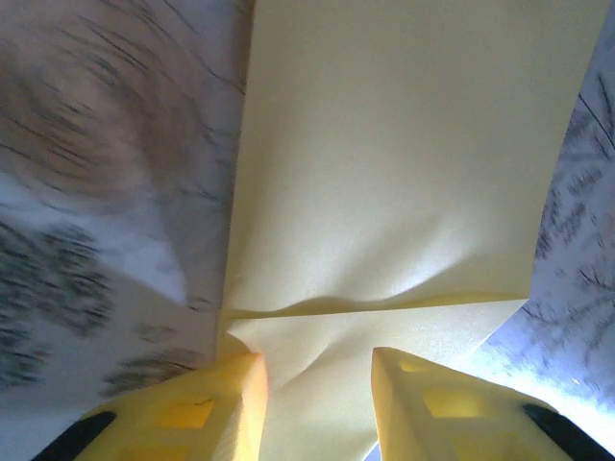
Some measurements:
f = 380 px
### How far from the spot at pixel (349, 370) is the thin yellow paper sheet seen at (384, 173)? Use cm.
roughly 5.4 centimeters

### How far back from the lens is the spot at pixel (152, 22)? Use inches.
roughly 2.7 inches

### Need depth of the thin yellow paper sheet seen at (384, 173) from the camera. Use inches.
roughly 3.6 inches

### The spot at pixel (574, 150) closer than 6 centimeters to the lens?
no

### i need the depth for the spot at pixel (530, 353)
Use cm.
roughly 14.3 centimeters

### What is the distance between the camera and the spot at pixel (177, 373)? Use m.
roughly 0.085 meters

